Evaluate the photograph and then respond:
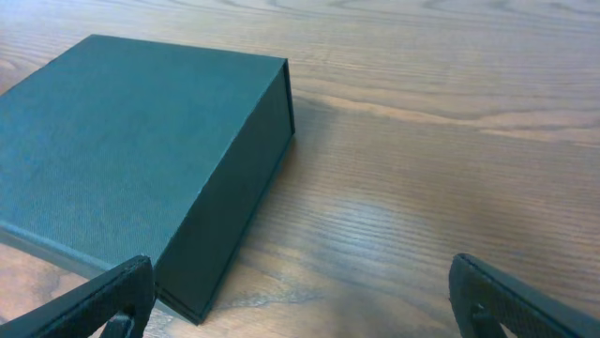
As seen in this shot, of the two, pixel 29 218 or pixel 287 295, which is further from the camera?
pixel 287 295

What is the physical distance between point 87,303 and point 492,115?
337 mm

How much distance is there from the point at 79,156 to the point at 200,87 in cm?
8.7

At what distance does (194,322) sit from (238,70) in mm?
174

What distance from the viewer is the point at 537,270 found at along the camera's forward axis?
0.202m

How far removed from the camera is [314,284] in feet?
0.684

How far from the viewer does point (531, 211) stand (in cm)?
22.8

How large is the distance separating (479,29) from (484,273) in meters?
0.417

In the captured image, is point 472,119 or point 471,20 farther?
point 471,20

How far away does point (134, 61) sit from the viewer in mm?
247

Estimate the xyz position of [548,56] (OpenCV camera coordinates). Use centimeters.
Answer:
(28.6, -12.6, 34.3)

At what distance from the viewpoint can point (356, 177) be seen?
0.260 m

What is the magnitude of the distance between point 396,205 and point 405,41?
0.804 feet

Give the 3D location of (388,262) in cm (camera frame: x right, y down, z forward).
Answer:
(6.4, 6.6, 21.4)

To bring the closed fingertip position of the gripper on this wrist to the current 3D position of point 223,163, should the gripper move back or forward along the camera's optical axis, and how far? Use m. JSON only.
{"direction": "forward", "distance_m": 0.082}

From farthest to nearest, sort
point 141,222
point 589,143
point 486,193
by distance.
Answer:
point 589,143
point 486,193
point 141,222

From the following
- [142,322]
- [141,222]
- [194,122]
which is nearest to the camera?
[142,322]

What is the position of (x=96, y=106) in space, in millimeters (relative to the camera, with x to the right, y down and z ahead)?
(-142, -43, 213)

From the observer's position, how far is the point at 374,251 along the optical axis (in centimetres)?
21.9

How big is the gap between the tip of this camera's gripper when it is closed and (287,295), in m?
0.122

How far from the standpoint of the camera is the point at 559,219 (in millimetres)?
223

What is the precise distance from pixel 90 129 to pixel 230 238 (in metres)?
0.117

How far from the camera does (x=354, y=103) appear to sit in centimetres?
31.8

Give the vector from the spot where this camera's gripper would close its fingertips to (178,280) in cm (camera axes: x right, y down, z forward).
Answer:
(-6.2, 2.4, 6.4)

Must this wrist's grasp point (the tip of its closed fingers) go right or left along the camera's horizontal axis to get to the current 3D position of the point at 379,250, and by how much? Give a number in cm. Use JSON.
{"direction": "right", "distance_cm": 5.9}

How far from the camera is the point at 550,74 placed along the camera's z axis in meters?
0.324

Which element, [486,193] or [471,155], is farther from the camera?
[471,155]
